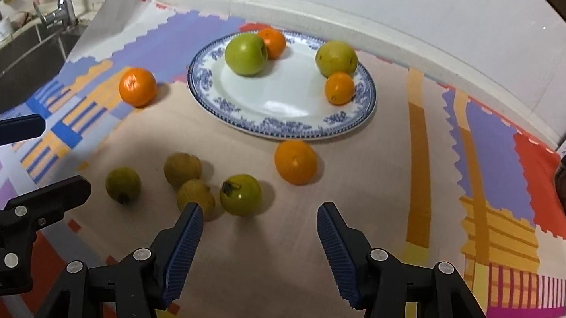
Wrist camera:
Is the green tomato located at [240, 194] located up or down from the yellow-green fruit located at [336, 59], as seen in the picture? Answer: Down
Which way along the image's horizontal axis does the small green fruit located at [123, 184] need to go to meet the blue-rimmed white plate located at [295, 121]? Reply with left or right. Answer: Right
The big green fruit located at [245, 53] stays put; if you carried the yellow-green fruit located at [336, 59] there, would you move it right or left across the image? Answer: Left
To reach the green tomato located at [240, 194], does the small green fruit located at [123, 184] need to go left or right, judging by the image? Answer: Right
